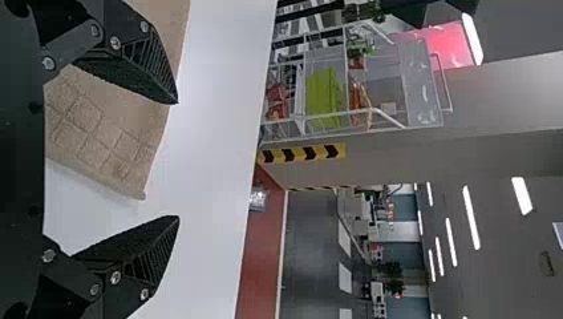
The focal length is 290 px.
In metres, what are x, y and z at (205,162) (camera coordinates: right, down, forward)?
(-0.139, 0.008, 0.496)

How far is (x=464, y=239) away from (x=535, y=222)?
140.62 inches

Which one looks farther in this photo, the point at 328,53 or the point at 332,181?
the point at 332,181

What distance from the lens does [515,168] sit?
2.371 metres

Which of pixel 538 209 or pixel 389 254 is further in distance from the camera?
pixel 389 254

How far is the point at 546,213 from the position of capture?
3055 millimetres

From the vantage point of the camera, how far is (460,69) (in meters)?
2.332

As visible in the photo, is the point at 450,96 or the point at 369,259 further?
the point at 369,259

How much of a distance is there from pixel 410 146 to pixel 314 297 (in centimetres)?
293.6

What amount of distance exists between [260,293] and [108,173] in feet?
8.489

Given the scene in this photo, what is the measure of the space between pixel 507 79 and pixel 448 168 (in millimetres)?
802

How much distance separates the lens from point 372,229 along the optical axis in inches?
426.95

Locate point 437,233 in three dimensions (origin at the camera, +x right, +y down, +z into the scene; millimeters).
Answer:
(4983, 2462, 9417)

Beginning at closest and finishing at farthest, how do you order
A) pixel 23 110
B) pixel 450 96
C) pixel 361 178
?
pixel 23 110
pixel 450 96
pixel 361 178

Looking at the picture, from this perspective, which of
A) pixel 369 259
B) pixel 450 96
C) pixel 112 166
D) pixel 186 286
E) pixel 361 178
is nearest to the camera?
pixel 112 166

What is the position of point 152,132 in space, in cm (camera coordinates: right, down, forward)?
(-17.0, -3.3, 36.5)

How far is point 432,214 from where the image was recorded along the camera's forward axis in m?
9.861

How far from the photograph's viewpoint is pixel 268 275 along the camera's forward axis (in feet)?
9.224

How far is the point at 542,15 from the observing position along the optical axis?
2.832 meters

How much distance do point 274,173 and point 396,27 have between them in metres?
7.813

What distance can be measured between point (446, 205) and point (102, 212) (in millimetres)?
9185

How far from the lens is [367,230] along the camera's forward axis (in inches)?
335.86

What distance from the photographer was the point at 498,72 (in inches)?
87.03
